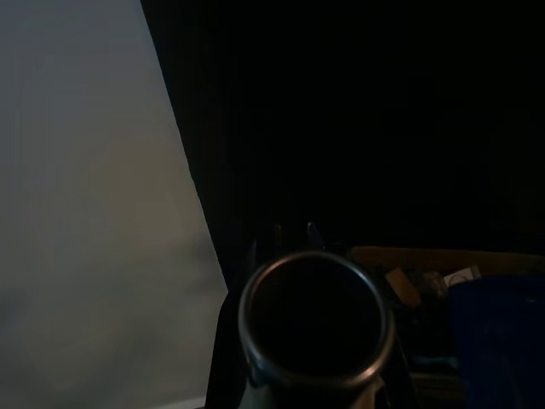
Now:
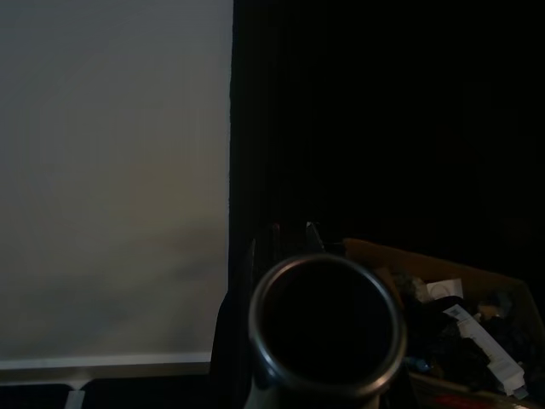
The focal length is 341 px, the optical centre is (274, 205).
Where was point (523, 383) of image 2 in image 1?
out of view
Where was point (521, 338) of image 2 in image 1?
out of view
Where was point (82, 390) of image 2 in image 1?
out of view
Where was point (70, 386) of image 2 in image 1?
out of view
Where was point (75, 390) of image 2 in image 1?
out of view
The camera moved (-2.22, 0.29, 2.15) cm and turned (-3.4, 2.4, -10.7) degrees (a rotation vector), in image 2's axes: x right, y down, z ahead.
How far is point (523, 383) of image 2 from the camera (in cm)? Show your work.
In image 1: out of view, so can't triangulate
Depth by eye ≈ 52.7 cm
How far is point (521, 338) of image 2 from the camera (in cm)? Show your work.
In image 1: out of view, so can't triangulate
Depth by eye ≈ 57.7 cm
